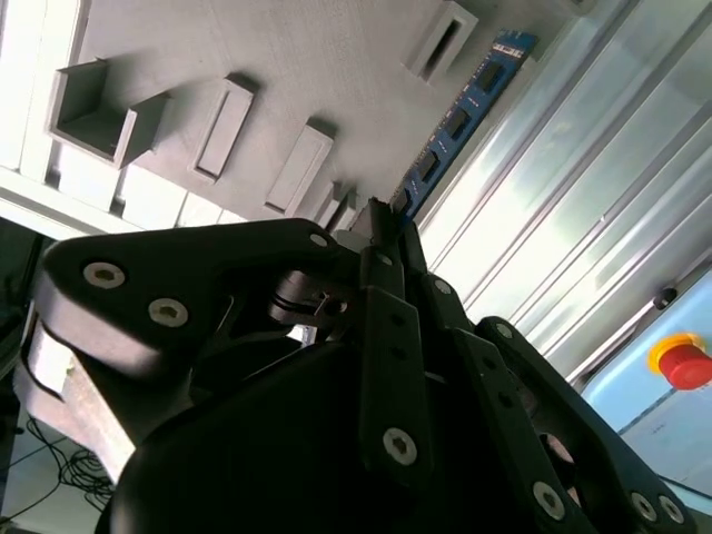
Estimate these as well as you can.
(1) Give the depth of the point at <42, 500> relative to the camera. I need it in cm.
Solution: 156.6 centimeters
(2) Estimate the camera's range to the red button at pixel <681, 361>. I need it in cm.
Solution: 27.8 centimeters
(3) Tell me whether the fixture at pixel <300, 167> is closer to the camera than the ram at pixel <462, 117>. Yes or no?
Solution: no
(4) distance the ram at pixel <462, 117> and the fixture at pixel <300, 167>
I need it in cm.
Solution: 12.5 centimeters
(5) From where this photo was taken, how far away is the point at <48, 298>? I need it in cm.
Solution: 7.0 centimeters
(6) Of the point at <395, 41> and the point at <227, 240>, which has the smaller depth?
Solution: the point at <227, 240>
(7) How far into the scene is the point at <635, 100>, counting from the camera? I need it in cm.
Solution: 24.3 centimeters
